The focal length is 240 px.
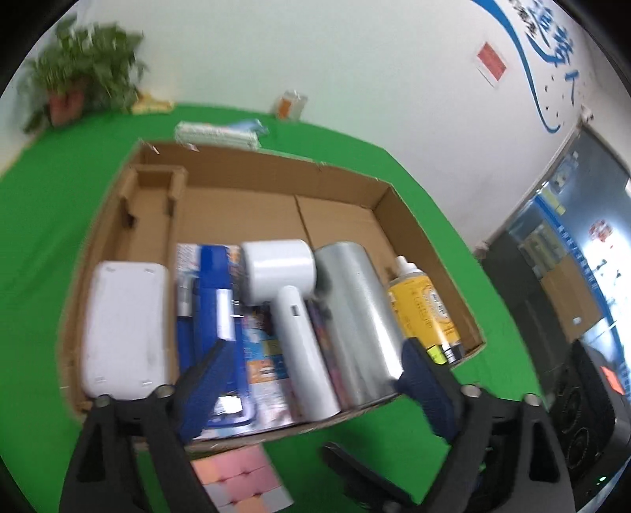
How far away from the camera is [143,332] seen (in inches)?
5.43

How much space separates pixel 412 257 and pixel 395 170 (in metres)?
0.587

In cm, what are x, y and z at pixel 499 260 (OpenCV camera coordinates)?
(204.2, -14.1, 213.6)

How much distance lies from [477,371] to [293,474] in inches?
14.48

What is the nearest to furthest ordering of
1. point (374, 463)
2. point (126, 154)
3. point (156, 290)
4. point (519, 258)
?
point (156, 290), point (374, 463), point (126, 154), point (519, 258)

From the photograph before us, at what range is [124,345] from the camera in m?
0.124

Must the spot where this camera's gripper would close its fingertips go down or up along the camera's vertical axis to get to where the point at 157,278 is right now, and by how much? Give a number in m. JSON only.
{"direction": "up", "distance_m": 0.030}

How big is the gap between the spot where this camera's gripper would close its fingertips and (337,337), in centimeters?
8.3

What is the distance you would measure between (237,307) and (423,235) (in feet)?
1.023

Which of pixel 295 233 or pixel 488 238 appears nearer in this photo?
pixel 295 233

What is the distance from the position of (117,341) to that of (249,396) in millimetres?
108

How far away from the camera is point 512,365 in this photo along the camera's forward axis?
41.7 centimetres

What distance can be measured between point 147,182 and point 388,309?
326 mm

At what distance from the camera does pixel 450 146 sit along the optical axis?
1086mm

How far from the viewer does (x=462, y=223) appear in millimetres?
1772

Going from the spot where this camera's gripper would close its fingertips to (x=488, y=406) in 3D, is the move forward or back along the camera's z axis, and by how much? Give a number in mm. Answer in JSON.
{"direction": "back", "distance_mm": 70}

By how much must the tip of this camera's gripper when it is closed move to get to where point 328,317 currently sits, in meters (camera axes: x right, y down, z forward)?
(0.012, 0.006, 0.090)

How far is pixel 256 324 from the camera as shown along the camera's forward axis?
221mm

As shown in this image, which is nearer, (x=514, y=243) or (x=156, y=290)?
(x=156, y=290)

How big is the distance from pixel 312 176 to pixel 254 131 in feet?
1.073

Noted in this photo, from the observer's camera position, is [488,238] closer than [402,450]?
No

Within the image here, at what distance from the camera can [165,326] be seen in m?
0.157

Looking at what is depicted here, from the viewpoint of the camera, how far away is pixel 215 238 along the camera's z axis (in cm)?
29.6

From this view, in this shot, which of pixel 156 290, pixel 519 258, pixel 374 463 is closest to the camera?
pixel 156 290

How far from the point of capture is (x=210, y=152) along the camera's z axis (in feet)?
1.005

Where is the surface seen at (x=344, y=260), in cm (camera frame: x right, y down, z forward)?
(2.8, -1.2, 23.7)

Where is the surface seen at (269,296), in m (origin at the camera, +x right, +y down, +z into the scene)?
(-0.042, 0.021, 0.212)
